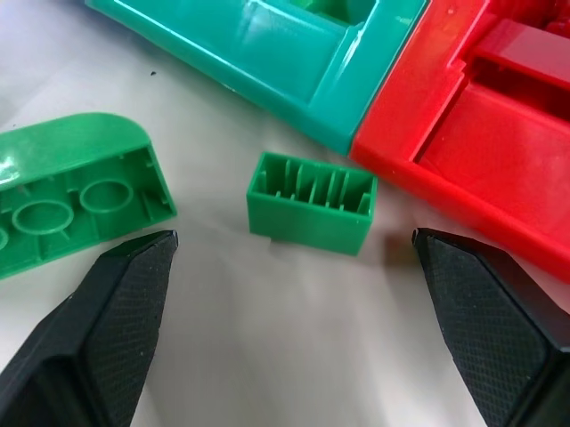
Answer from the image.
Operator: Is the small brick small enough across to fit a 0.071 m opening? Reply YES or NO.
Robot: YES.
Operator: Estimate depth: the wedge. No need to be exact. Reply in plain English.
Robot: Estimated at 0.09 m.
